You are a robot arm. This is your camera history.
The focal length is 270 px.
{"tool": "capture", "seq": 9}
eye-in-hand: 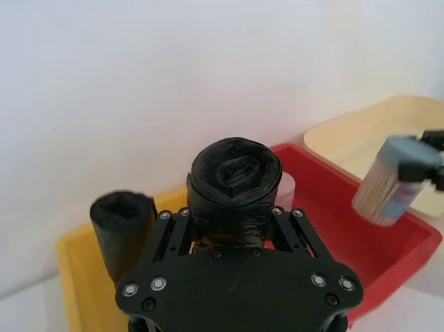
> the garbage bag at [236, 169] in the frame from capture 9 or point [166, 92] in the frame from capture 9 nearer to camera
garbage bag at [236, 169] in the frame from capture 9
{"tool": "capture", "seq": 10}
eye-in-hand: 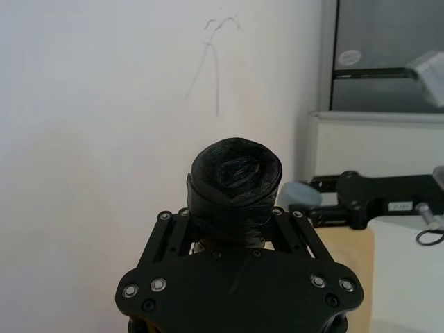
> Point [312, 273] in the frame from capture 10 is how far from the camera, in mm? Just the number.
112
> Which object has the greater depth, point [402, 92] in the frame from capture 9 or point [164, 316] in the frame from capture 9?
point [402, 92] in the frame from capture 9
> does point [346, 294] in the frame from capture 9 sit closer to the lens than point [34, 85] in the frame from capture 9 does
yes
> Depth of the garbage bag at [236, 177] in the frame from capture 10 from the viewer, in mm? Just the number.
141
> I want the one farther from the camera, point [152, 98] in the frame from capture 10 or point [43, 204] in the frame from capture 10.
point [152, 98] in the frame from capture 10
